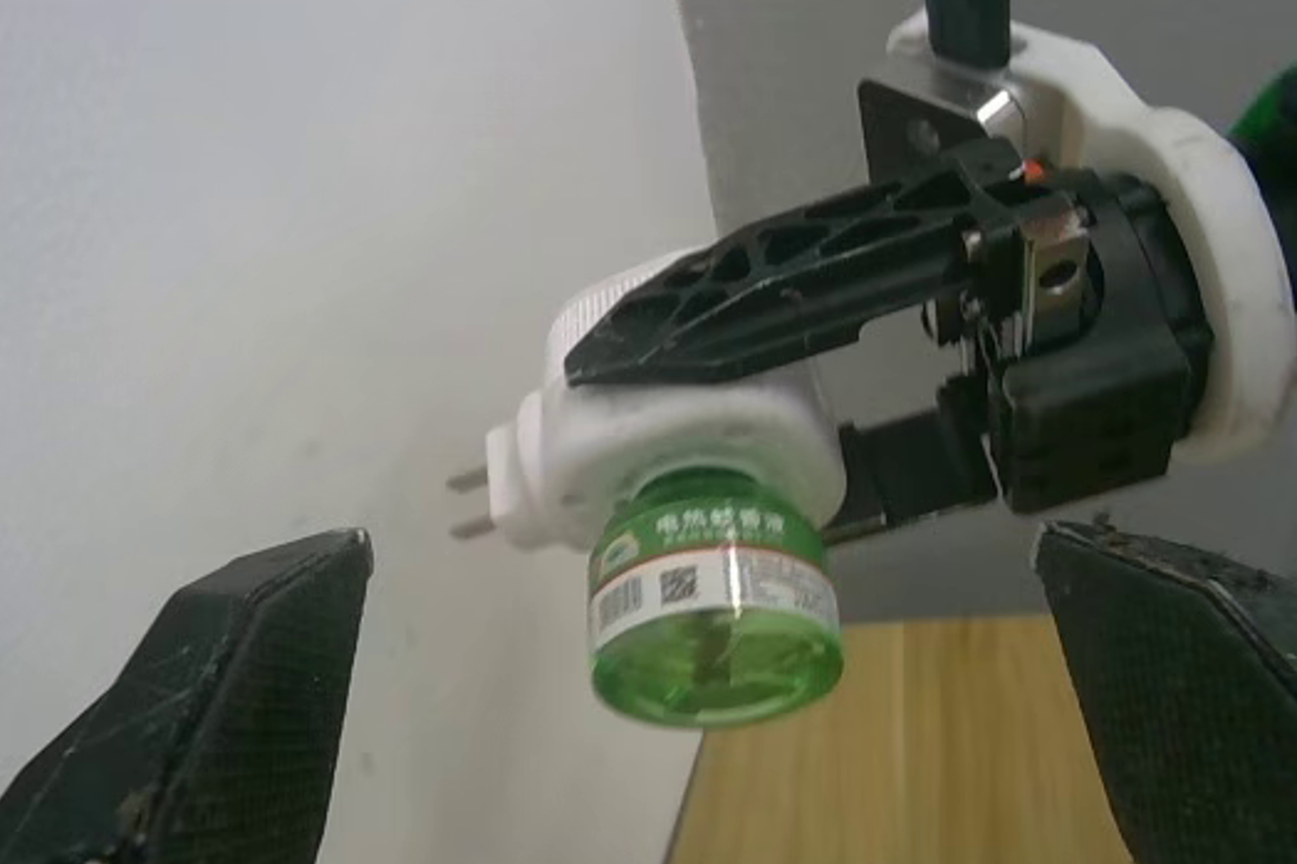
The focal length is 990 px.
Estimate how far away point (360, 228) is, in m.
0.263
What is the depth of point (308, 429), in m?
0.232
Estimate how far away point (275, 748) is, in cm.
7.5
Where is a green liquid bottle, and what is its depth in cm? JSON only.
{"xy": [714, 605], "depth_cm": 12.8}
